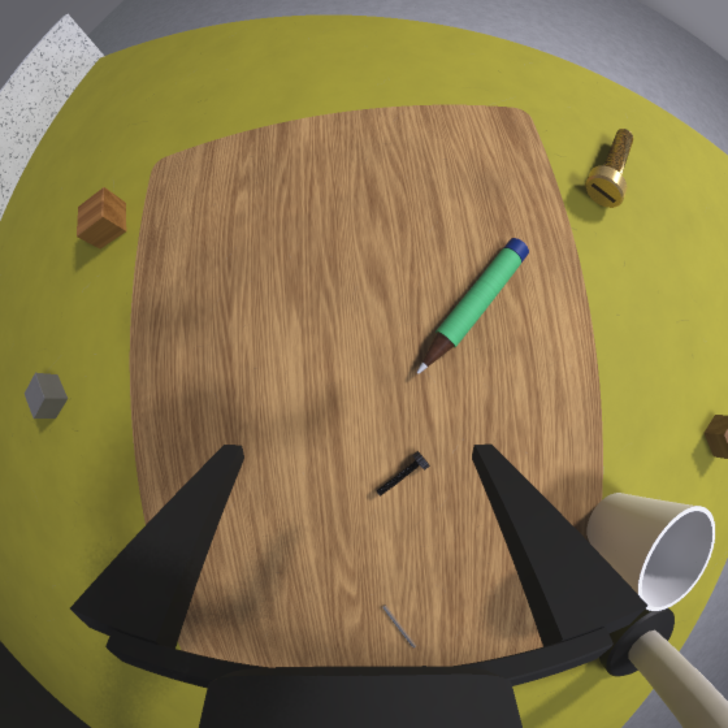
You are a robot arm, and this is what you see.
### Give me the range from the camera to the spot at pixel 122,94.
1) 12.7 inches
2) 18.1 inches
1

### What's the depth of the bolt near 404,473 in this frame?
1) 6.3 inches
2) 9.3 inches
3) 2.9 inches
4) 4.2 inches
2

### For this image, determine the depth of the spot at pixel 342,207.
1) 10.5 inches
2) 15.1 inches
1

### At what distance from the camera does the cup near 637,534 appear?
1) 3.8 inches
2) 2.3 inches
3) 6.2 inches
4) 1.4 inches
3

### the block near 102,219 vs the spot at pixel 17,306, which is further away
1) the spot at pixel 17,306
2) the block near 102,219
1

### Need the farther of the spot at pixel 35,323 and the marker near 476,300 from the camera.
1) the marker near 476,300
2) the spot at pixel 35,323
2

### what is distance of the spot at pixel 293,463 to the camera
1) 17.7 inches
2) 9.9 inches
2

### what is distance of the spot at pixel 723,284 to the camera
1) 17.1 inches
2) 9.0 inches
2

